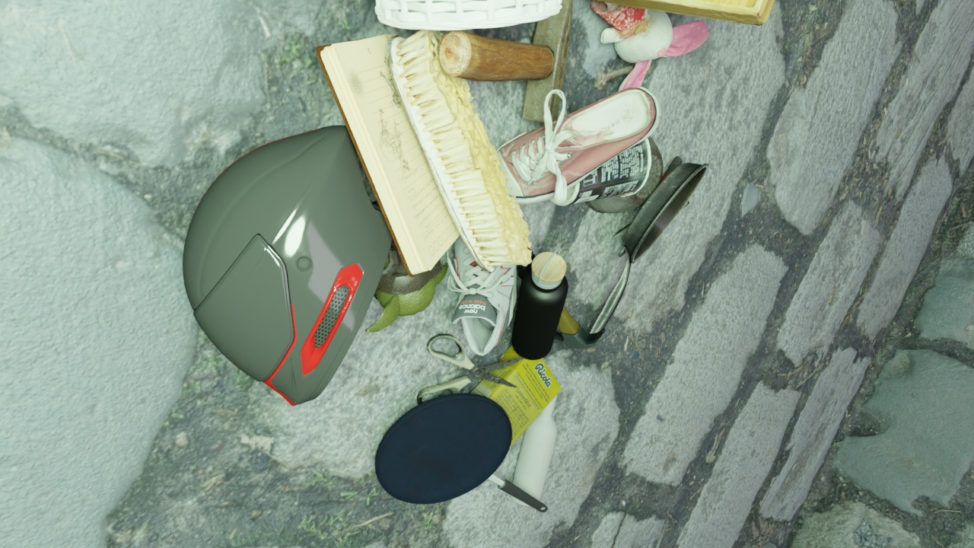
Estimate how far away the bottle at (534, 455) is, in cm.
114.9
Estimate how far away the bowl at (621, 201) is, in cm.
105.3
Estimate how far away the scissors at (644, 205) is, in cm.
118.1
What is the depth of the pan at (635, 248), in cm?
111.5
